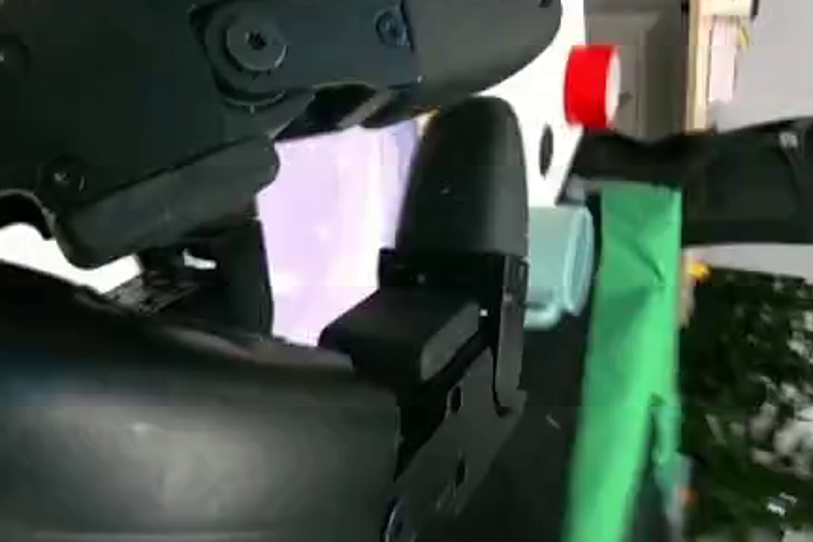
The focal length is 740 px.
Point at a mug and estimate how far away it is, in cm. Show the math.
Position in the image: (557, 230)
Endpoints: (558, 320), (563, 205)
Size in the image = sqrt((563 - 558)^2 + (320 - 205)^2) = 115 px
Actual size: about 8.4 cm
Depth = focal length * actual size / size in the image = 740 * 8.4 / 115 = 54.1 cm
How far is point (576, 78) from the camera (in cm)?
80.1
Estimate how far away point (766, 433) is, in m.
4.030
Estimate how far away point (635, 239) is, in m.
1.143
